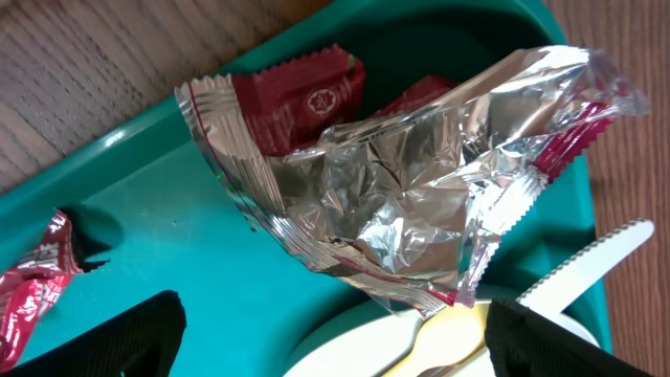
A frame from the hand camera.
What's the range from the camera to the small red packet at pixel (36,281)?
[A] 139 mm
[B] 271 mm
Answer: [A]
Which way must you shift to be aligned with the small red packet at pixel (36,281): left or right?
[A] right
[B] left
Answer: [B]
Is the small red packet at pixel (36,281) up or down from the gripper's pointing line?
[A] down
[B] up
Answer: [A]
